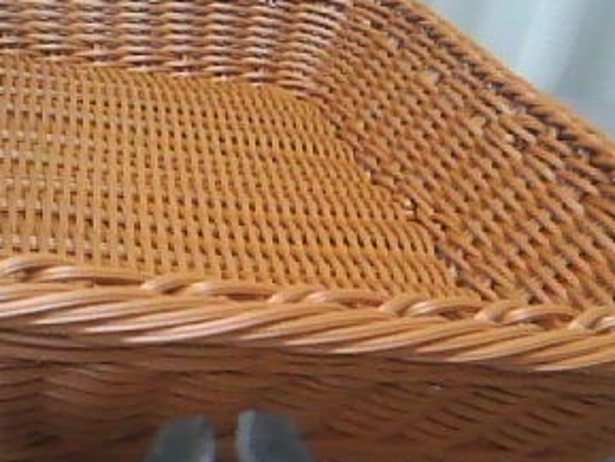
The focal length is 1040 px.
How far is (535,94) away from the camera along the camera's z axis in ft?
1.219

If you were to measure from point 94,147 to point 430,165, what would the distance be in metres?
0.124

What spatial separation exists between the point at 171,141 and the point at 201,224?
68mm

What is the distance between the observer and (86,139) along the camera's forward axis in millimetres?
378

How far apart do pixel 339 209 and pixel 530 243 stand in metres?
0.072

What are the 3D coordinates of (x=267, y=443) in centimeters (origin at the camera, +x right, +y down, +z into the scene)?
(-0.4, 2.2, 11.0)

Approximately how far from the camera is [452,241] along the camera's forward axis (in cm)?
35.9

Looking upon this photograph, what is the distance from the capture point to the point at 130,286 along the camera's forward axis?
0.188 metres

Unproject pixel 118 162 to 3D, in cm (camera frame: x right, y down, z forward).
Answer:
(-6.8, -2.5, 37.1)

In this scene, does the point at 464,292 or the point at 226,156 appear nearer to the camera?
the point at 464,292

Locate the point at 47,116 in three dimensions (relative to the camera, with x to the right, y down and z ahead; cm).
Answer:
(-9.8, -4.4, 38.9)

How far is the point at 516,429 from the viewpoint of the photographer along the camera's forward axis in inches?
9.70

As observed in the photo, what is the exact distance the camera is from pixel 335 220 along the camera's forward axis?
0.367 m

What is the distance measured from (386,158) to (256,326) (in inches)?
9.08

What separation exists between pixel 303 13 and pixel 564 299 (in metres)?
0.233

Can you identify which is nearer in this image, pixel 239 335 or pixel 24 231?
pixel 239 335

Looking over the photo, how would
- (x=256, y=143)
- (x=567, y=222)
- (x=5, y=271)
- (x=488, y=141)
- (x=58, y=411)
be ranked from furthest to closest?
(x=256, y=143) → (x=488, y=141) → (x=567, y=222) → (x=58, y=411) → (x=5, y=271)

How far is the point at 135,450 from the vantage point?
230 mm

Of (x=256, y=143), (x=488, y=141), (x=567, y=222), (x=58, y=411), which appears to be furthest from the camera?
(x=256, y=143)

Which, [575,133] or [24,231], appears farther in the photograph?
[575,133]

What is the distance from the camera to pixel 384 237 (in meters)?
0.362

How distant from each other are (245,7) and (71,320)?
327 mm

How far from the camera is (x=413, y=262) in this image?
0.347m
